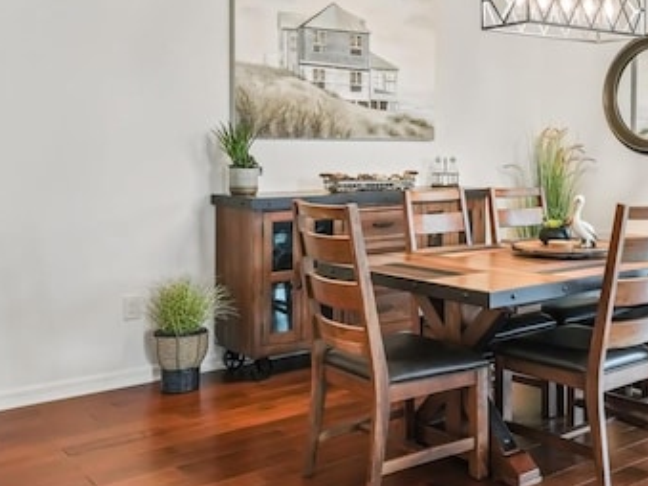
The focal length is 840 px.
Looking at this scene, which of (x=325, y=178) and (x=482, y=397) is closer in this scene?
(x=482, y=397)

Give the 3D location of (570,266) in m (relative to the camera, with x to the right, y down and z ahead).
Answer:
(0.92, 0.09, 3.06)

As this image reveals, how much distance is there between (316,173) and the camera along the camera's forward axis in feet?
16.0

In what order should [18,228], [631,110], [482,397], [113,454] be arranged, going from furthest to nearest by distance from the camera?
[631,110] → [18,228] → [113,454] → [482,397]

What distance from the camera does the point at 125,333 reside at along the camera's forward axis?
4.36 metres

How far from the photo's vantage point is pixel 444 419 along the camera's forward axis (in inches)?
135

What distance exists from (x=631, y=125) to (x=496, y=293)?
3.30 m

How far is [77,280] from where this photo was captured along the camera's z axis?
4.21 meters

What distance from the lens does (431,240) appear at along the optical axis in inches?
187

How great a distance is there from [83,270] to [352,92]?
5.92ft

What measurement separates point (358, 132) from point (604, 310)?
2.51m

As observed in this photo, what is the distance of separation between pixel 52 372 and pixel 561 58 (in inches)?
153

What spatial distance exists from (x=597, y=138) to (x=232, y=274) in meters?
2.77

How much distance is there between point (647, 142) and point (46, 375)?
376 centimetres

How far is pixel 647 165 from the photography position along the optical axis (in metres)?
5.26

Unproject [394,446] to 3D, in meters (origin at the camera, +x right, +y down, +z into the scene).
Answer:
(0.28, 0.78, 3.31)

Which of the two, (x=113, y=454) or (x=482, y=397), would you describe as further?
(x=113, y=454)

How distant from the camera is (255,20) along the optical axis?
4550mm

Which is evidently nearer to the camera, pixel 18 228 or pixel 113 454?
pixel 113 454

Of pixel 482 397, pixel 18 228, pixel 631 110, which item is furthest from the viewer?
pixel 631 110

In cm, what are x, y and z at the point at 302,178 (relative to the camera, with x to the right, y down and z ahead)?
(-12, -37, 483)

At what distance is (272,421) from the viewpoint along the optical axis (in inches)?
146

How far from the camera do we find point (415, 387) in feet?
9.11
